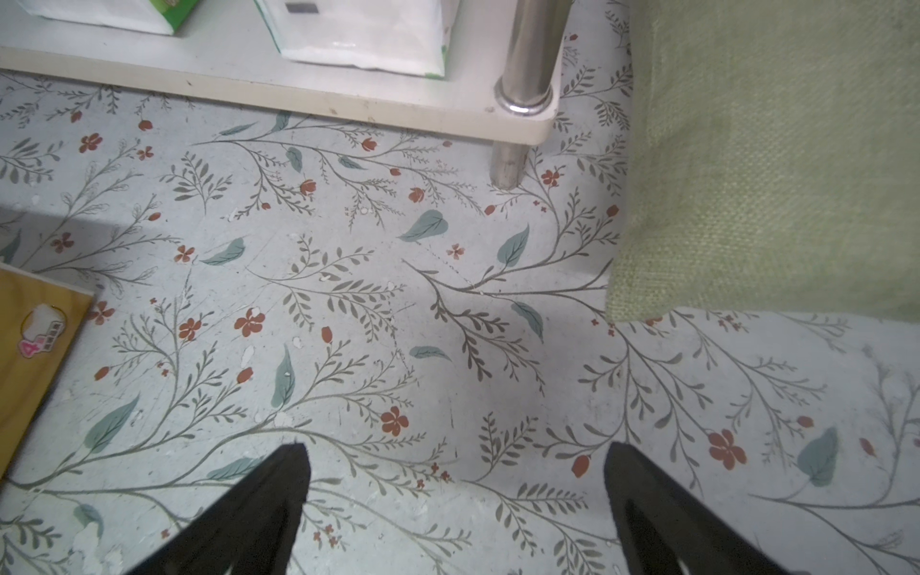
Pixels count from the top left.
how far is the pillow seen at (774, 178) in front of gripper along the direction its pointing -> The pillow seen at (774, 178) is 5.8 centimetres ahead.
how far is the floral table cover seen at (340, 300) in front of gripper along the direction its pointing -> The floral table cover seen at (340, 300) is 11.4 centimetres ahead.
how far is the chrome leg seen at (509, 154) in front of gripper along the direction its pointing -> The chrome leg seen at (509, 154) is 15.3 centimetres ahead.
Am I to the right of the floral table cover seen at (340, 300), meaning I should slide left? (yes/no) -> yes
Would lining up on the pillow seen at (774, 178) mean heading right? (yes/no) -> yes
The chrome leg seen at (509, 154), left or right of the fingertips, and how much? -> 3.2 centimetres to the right.
